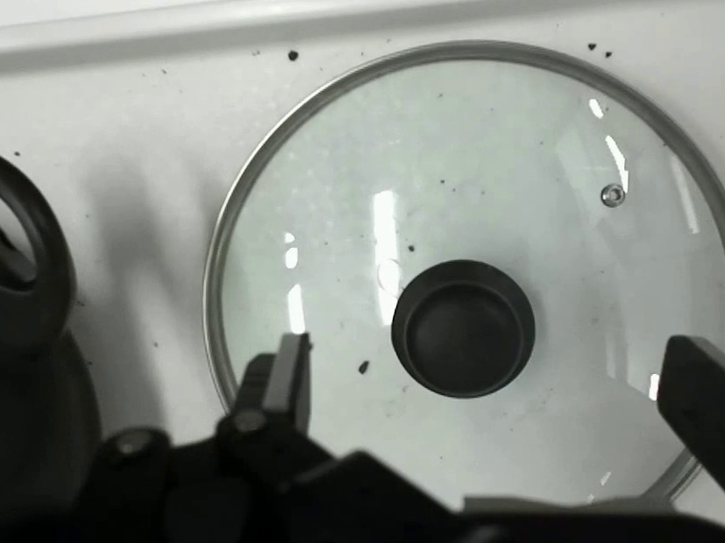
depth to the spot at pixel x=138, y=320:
33 cm
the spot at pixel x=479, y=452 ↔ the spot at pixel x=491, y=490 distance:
2 cm
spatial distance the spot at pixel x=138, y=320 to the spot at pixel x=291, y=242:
9 cm
